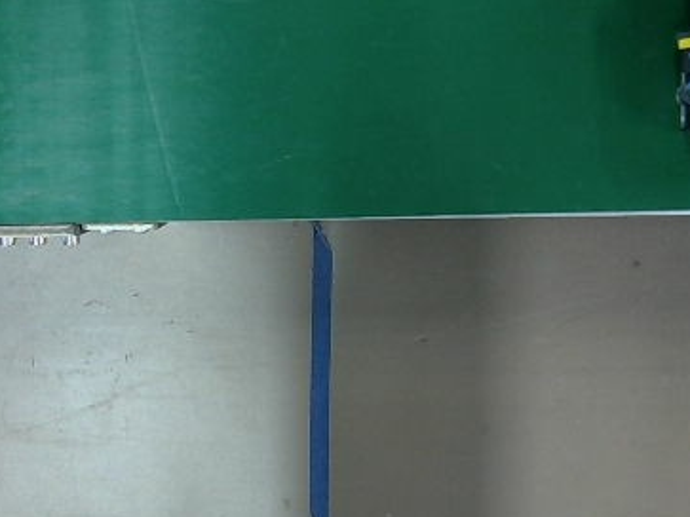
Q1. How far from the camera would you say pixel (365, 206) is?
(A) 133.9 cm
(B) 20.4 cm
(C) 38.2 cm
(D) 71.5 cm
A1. C

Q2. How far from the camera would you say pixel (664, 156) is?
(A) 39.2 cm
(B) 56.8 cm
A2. A

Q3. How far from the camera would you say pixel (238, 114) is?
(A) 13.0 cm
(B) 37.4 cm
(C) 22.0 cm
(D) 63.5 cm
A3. B

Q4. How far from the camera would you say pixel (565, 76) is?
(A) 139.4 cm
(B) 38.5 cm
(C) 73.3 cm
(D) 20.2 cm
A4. B

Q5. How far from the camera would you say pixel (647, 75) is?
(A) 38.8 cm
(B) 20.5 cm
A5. A

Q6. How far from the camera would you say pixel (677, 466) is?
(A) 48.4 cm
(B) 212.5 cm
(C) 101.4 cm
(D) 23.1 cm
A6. A

